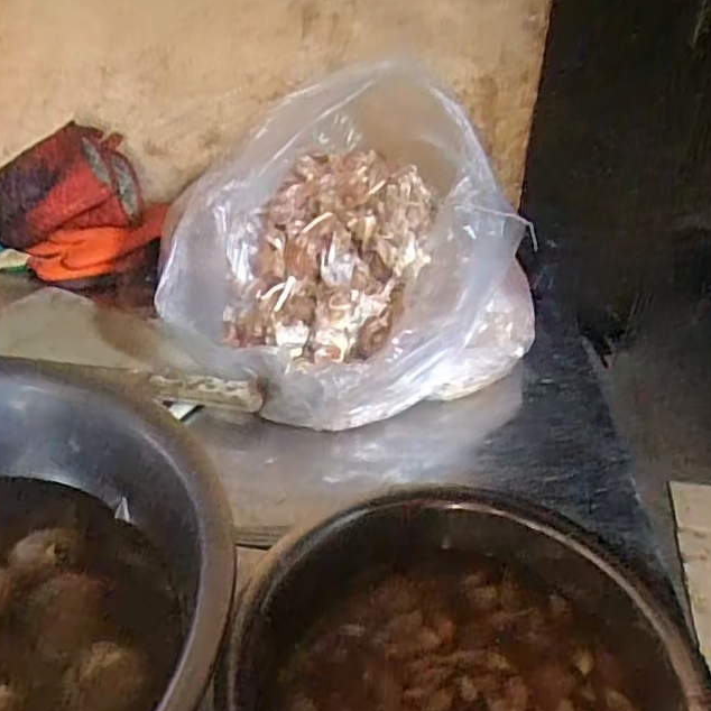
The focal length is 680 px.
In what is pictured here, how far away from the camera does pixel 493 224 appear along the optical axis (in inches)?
29.79

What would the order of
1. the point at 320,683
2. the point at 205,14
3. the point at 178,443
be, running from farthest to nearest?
1. the point at 205,14
2. the point at 178,443
3. the point at 320,683

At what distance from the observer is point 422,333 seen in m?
0.69

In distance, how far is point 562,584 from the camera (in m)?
0.51

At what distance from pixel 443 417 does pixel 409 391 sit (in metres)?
0.07

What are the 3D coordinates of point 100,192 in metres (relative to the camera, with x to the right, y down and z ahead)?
(-0.342, -0.219, 0.909)

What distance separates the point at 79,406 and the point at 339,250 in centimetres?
33.3

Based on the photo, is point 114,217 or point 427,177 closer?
point 427,177

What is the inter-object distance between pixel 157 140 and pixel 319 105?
355mm

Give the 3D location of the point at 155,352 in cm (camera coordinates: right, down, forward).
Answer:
(-25.7, -0.4, 87.3)

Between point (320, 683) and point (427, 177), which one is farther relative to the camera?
point (427, 177)

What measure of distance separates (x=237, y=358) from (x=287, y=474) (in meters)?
0.14

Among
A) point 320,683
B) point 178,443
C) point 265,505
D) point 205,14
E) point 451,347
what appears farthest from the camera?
point 205,14

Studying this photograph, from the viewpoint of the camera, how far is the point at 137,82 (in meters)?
1.01

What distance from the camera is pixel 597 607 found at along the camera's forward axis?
1.651 feet

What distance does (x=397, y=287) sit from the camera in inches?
30.31

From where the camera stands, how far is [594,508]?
2.224ft

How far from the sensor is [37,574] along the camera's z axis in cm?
49.8

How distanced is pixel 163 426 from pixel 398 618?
222mm

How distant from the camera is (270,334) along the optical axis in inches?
29.83

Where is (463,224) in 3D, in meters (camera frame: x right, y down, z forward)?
(0.118, -0.142, 0.742)

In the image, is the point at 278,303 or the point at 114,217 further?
the point at 114,217

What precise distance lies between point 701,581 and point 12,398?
56.96 inches
